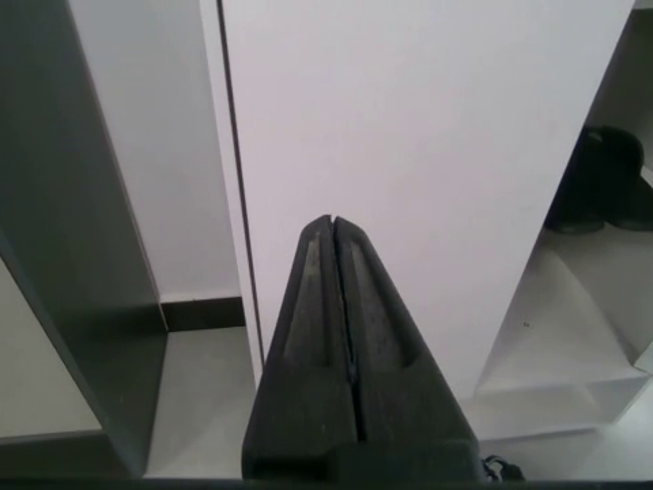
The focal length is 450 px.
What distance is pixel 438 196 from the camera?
0.317m

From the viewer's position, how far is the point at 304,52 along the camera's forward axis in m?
0.242

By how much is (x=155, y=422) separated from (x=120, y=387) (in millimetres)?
137

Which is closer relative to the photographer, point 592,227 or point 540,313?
point 592,227

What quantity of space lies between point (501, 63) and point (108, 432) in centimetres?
48.5

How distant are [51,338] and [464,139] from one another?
1.171ft

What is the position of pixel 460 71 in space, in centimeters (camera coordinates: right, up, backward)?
(7.6, 10.0, -26.1)

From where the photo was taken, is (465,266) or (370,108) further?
(465,266)

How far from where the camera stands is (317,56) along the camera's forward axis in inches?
9.60

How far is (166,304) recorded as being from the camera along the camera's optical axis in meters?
0.670

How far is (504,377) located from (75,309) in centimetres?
45.6

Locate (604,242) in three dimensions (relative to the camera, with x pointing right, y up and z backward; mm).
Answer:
(344, 2, -572)

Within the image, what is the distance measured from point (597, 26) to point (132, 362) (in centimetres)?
54.0

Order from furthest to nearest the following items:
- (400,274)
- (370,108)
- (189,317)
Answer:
(189,317)
(400,274)
(370,108)

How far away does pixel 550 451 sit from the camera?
1.903ft

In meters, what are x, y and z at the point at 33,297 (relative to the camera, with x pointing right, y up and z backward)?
(-0.227, -0.040, -0.325)

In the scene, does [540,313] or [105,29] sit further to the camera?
[540,313]

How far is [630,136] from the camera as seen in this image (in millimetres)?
470

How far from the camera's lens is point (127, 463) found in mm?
491

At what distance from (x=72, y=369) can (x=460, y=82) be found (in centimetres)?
38.9

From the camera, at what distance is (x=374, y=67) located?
9.93 inches

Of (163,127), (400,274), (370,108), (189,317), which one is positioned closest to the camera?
(370,108)

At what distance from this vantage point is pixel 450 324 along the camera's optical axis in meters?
0.409
